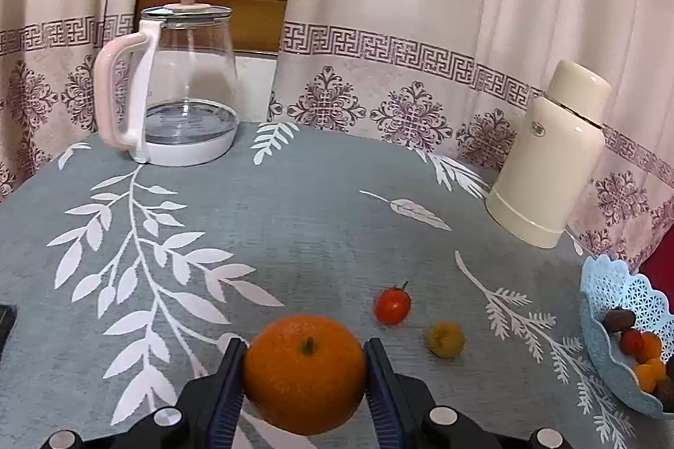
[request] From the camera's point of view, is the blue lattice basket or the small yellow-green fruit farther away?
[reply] the blue lattice basket
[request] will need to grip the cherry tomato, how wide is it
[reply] 30 millimeters
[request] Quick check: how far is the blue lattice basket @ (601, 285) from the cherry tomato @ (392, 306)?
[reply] 287 millimeters
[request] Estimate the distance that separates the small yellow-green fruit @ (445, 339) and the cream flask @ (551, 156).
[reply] 299 millimeters
